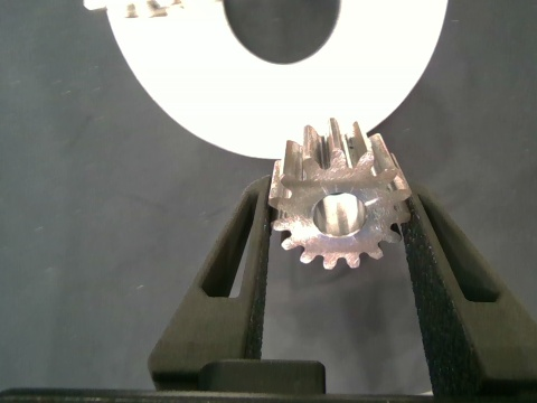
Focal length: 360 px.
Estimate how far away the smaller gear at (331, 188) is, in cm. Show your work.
True size ≈ 4.2 cm
Opposite edges: (304, 133), (363, 252)
Apparent size = √((363 − 304)² + (252 − 133)²) = 133 px
Distance = focal length × true size / apparent size = 360 × 4.2 / 133 = 11.4 cm
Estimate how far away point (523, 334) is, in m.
0.07
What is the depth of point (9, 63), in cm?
15.4
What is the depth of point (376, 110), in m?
0.17
